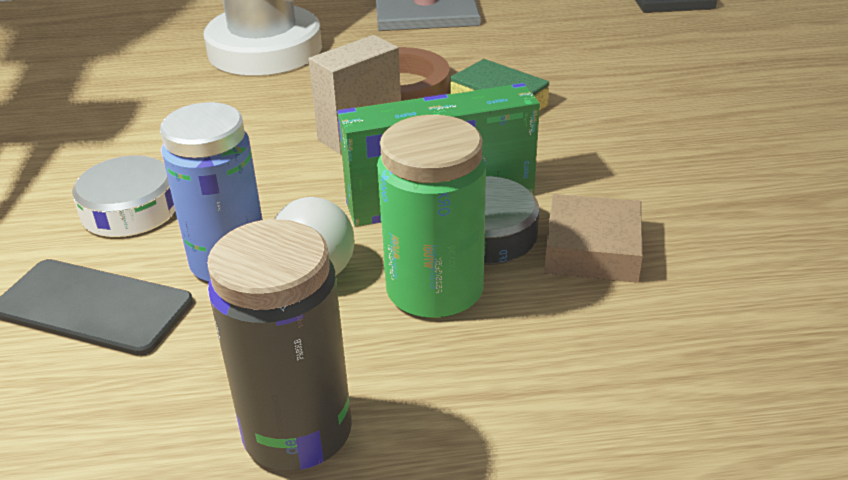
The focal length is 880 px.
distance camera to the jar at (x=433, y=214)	594 millimeters.
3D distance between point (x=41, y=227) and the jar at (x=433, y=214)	380 millimeters.
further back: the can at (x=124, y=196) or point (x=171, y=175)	The can at (x=124, y=196).
